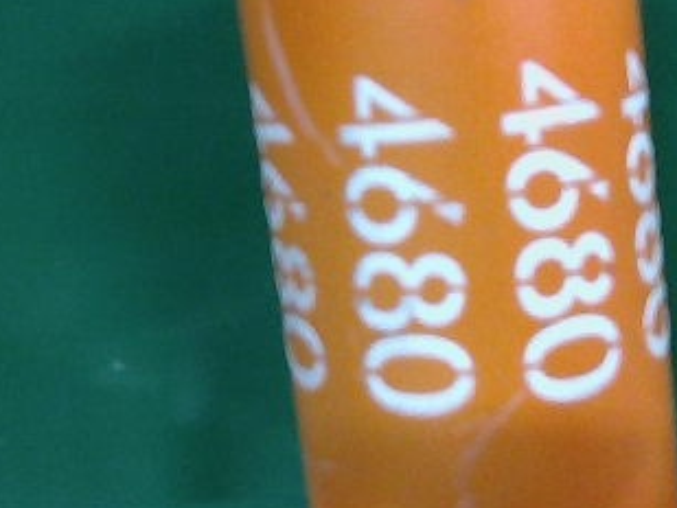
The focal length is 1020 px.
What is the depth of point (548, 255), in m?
0.11
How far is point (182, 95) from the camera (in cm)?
13.9
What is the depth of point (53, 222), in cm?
14.2
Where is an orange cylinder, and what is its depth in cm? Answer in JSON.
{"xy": [445, 55], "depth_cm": 10.3}
